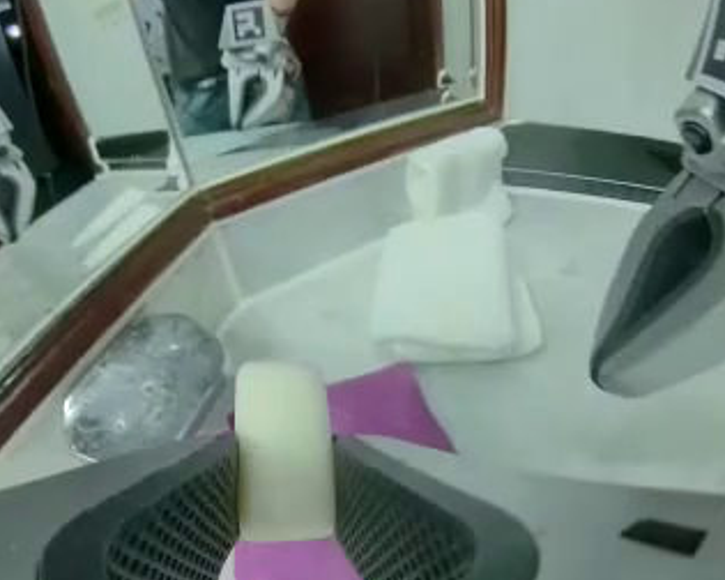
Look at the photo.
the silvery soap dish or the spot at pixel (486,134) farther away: the spot at pixel (486,134)
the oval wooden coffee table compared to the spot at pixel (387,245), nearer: can't see any oval wooden coffee table
